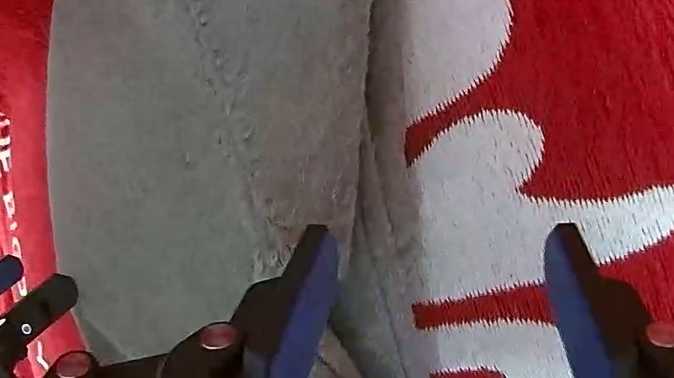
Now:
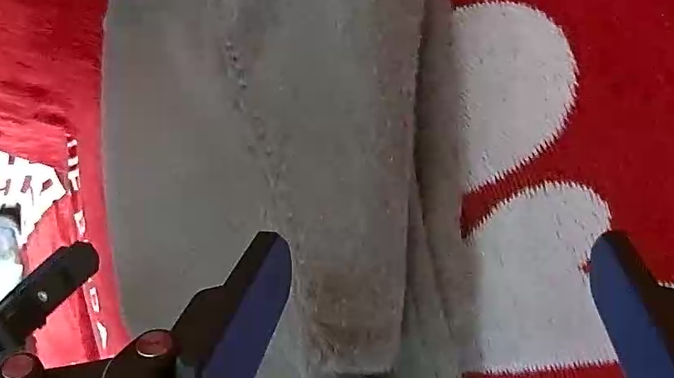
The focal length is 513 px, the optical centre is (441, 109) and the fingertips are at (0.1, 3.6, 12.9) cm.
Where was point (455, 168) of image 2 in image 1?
[401, 101]
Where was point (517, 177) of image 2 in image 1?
[457, 107]
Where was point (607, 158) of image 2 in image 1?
[540, 88]
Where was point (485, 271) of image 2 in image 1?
[428, 198]
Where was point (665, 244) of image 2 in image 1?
[594, 164]
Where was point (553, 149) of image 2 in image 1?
[490, 82]
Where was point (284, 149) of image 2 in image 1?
[243, 79]
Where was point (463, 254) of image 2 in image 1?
[408, 182]
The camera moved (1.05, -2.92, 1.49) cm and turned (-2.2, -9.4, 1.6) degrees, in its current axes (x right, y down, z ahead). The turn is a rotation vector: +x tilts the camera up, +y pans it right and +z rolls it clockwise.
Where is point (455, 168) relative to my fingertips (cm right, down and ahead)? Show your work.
Match in image 1: (401, 101)
Lens distortion: small
Without the rotation = (401, 101) rotated by (2.2, 9.4, -1.6) degrees = (485, 81)
Shift in y = 81 - 168 = -87 px
Pixels from centre = 81 - 109 = -28 px
Depth = (focal length * move down - pixels from centre * move ahead) / shift = (513 * (-2.92) - (-28) * 1.49) / (-87) = (-1497.96 - (-41.72)) / (-87) = -1456.24 / (-87) = 16.7 cm
Right of the camera = (x - centre x) * depth / focal length = (455 - 441) * 16.7 / 513 = 0.5 cm
Down from the camera = (y - centre y) * depth / focal length = (168 - 109) * 16.7 / 513 = 1.9 cm
Offset = (right, down, depth) - fingertips = (0.5, 1.9, 16.7) - (0.1, 3.6, 12.9) = (0.4, -1.7, 3.8) cm
If I closed now, would that point be between the fingertips? no
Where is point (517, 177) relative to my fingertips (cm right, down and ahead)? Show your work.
Match in image 1: (457, 107)
Lens distortion: small
Without the rotation = (457, 107) rotated by (2.2, 9.4, -1.6) degrees = (542, 85)
Shift in y = 85 - 177 = -92 px
Pixels from centre = 85 - 109 = -24 px
Depth = (focal length * move down - pixels from centre * move ahead) / shift = (513 * (-2.92) - (-24) * 1.49) / (-92) = (-1497.96 - (-35.76)) / (-92) = -1462.2 / (-92) = 15.9 cm
Right of the camera = (x - centre x) * depth / focal length = (517 - 441) * 15.9 / 513 = 2.4 cm
Down from the camera = (y - centre y) * depth / focal length = (177 - 109) * 15.9 / 513 = 2.1 cm
Offset = (right, down, depth) - fingertips = (2.4, 2.1, 15.9) - (0.1, 3.6, 12.9) = (2.3, -1.5, 3.0) cm
If I closed now, would that point be between the fingertips? no
